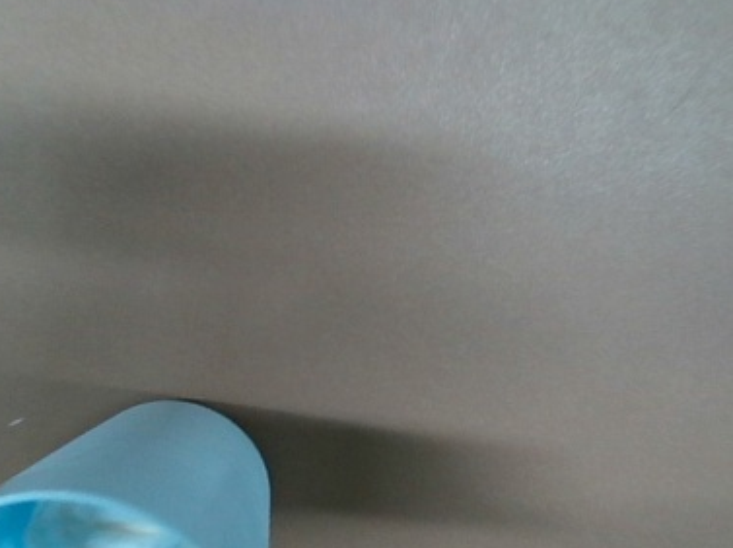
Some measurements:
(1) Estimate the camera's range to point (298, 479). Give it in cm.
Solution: Maybe 22.4 centimetres.
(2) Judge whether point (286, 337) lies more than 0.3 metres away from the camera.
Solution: no
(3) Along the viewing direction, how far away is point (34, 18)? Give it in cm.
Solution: 20.3 centimetres, roughly.
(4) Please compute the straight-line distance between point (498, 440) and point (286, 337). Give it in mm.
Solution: Roughly 69 millimetres in a straight line.
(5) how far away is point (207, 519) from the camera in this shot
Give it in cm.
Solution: The depth is 16.0 centimetres.
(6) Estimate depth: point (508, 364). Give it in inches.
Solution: It's 8.5 inches away.
